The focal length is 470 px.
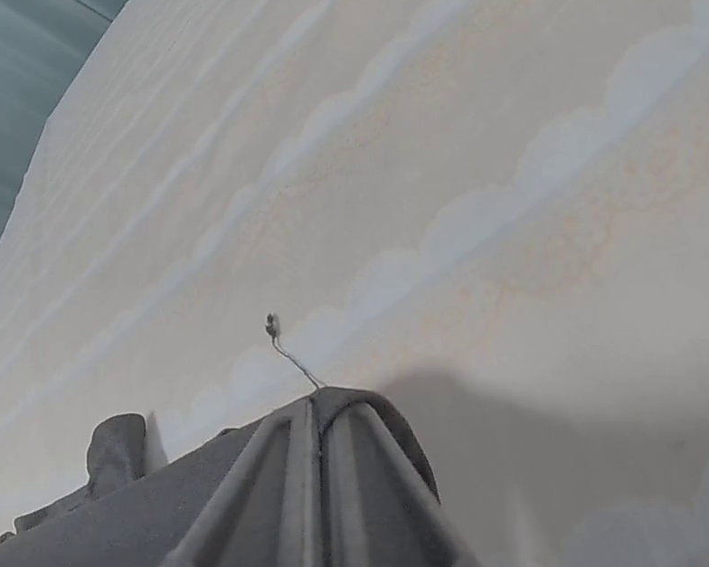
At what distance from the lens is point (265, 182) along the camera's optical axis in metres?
0.188

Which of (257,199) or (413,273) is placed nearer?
(413,273)

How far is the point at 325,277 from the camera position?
147 millimetres

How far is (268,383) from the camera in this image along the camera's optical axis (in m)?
0.150

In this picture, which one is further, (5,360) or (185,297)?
(5,360)

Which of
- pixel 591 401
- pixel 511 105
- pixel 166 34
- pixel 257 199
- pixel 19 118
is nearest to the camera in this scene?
pixel 591 401

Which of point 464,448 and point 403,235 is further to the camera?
point 403,235

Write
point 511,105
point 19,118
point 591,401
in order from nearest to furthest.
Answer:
point 591,401 → point 511,105 → point 19,118

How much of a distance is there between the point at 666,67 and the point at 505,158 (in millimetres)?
45

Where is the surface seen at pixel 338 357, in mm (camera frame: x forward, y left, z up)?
(134, 4, -21)

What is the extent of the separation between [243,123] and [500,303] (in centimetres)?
16.7

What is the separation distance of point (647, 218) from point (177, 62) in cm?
38.0

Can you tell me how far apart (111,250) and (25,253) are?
0.392 m

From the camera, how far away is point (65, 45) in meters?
1.253

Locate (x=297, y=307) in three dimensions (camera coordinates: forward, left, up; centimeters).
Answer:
(15.2, 1.8, -0.8)

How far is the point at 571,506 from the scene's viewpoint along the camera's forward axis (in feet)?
0.278

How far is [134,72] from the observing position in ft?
1.562

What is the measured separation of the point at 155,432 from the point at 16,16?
64.55 inches

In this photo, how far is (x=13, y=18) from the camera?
1.119 metres

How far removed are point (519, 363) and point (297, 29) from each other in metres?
0.195

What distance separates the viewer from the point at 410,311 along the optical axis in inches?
4.84

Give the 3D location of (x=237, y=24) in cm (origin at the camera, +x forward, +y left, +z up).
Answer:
(27.8, 7.9, 17.3)

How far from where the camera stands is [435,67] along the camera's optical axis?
0.140 m
